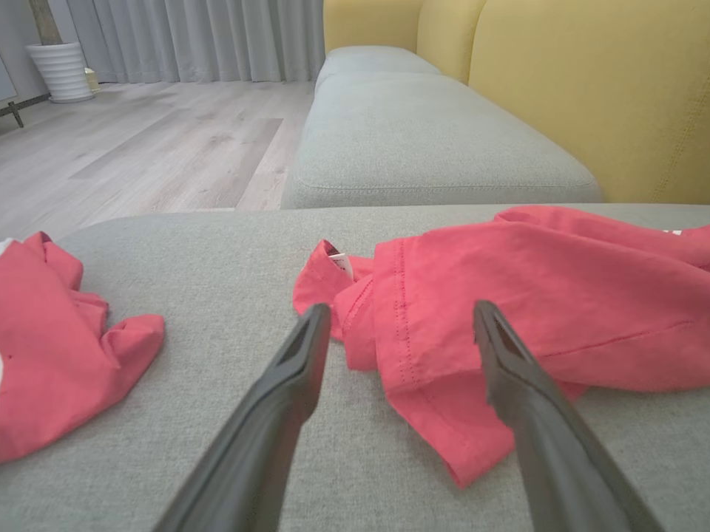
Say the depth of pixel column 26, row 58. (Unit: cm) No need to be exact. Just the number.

264

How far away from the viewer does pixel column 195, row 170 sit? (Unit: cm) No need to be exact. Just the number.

158

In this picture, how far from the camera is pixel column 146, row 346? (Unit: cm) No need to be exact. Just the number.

23

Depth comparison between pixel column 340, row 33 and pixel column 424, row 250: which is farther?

pixel column 340, row 33

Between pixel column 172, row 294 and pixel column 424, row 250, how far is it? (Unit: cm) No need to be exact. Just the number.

20

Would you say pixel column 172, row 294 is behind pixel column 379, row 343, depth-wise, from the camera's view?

Yes.

